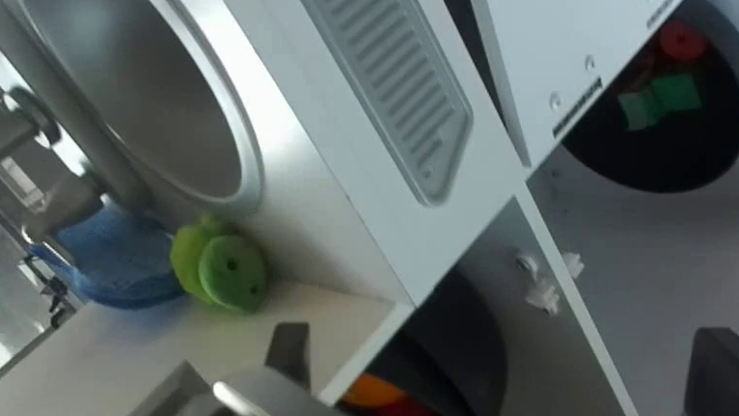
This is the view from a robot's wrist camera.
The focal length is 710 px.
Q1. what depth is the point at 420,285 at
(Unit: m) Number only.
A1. 0.290

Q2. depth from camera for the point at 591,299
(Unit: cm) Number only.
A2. 62.5

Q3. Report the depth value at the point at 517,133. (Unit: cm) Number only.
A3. 32.4

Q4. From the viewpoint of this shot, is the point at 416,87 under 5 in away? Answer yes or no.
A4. No

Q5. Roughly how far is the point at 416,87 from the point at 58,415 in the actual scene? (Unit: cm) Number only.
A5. 26.0

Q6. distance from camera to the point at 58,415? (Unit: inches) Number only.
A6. 14.7

